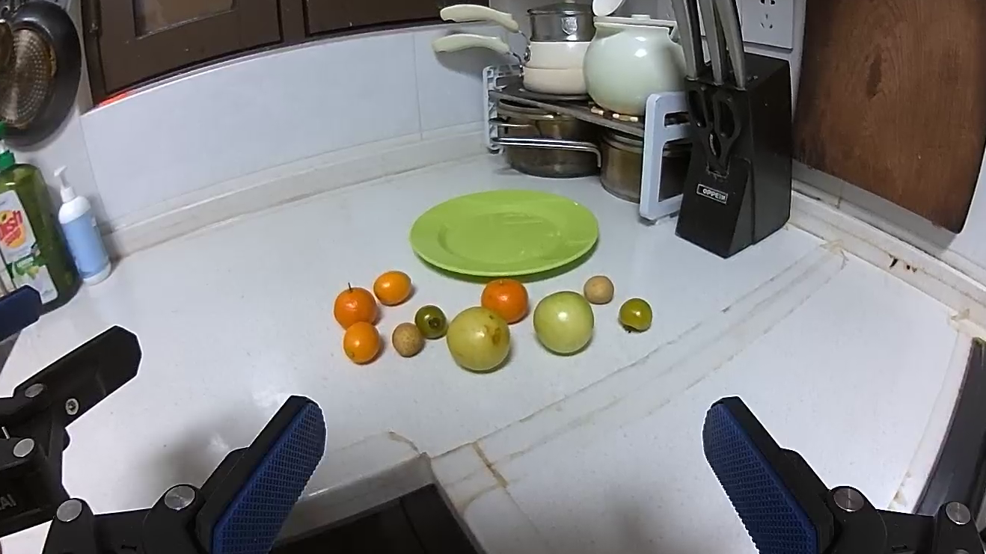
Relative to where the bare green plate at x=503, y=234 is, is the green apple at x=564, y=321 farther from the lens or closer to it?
Closer.
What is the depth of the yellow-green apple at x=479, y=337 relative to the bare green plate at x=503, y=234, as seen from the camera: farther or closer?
Closer.
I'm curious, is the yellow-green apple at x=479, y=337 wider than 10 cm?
No.
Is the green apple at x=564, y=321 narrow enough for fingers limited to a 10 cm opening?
Yes.
